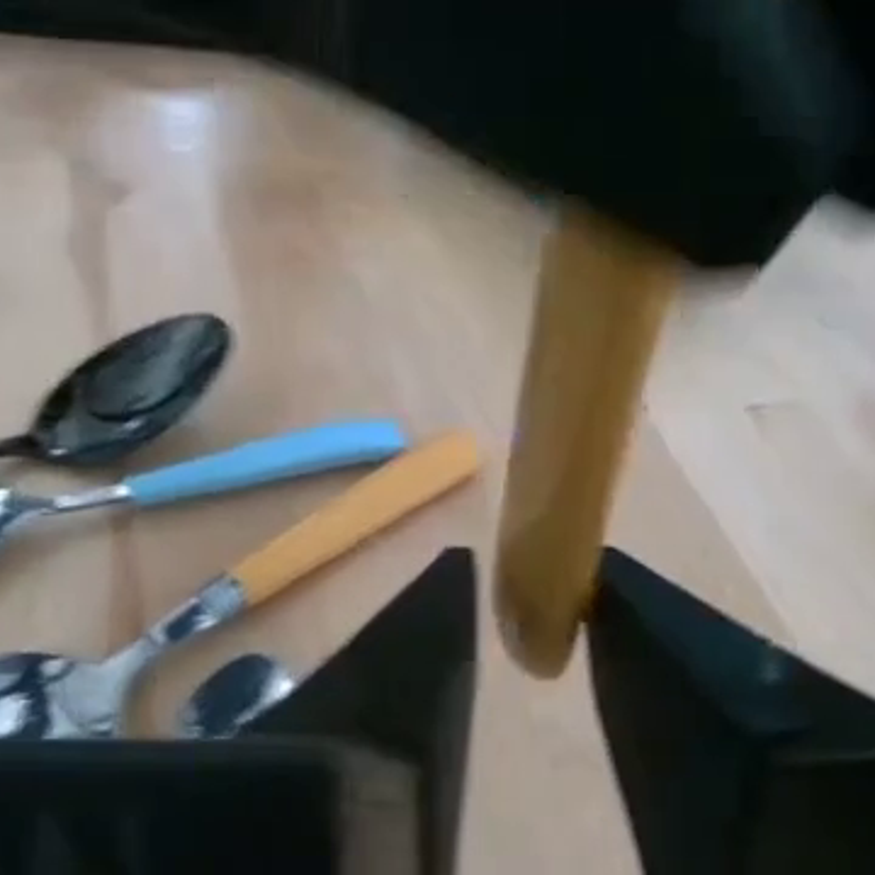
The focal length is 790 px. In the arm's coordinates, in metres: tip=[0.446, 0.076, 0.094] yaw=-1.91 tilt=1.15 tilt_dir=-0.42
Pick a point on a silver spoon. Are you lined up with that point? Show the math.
Silver spoon: pixel (23, 693)
Going straight down, the gripper lands at: (422, 831)
Error right in the picture ≈ -0.089 m
Error up in the picture ≈ 0.016 m
Picture right, in the arm's axes = (cos(yaw), sin(yaw)) = (cos(-1.91), sin(-1.91)) = (-0.333, -0.943)
Picture up, in the arm's axes = (-sin(yaw), cos(yaw)) = (0.943, -0.333)
Move = error right × picture right + error up × picture up = -0.089 × (-0.333, -0.943) + 0.016 × (0.943, -0.333) = (0.045, 0.079) m
Target = tip + move = (0.446, 0.076) + (0.045, 0.079) = (0.491, 0.155) m
Length of the move = √(0.045² + 0.079²) = 0.091 m
Lined up (within 0.02 m)? 0.091 ≥ 0.02, so no
